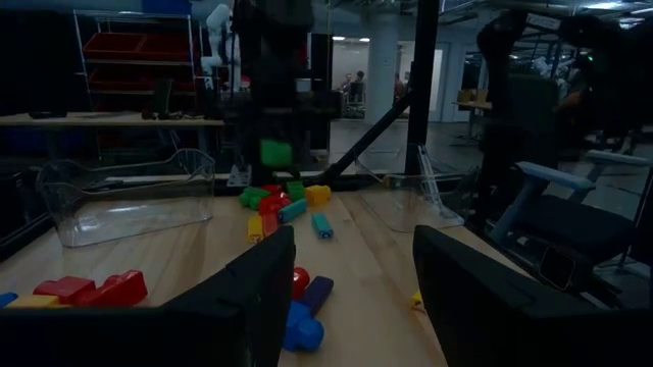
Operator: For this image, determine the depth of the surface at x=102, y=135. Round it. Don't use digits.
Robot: one hundred thirty-seven inches
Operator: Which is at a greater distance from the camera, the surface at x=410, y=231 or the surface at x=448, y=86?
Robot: the surface at x=448, y=86
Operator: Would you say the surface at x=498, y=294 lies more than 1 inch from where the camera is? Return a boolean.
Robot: true
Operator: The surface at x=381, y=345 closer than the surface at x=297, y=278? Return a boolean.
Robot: true
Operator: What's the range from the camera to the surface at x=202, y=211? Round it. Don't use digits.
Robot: twenty-five inches
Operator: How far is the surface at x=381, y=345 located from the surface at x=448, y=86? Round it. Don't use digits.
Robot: one hundred eighty-eight inches
